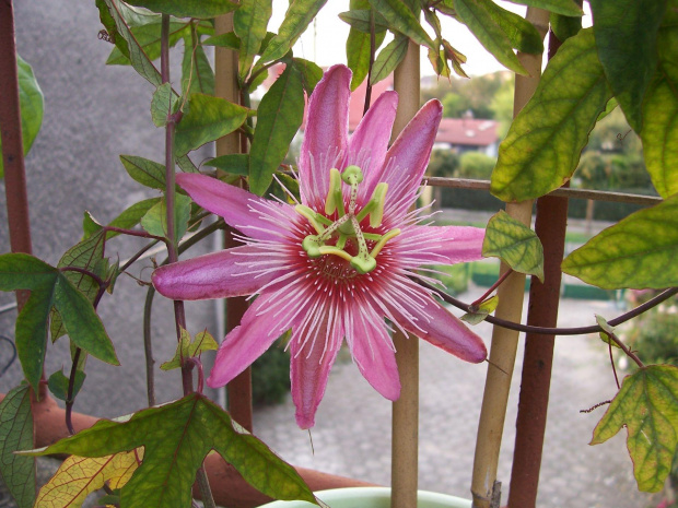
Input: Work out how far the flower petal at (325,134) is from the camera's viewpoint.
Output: 30.1 cm
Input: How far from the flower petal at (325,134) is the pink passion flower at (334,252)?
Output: 3.7 cm
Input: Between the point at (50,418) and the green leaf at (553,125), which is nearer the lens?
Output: the green leaf at (553,125)
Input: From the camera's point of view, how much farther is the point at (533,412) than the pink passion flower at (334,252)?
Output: 4.9 cm
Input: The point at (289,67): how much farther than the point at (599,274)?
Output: 5.0 cm
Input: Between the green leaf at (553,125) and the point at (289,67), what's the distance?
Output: 8.6 cm
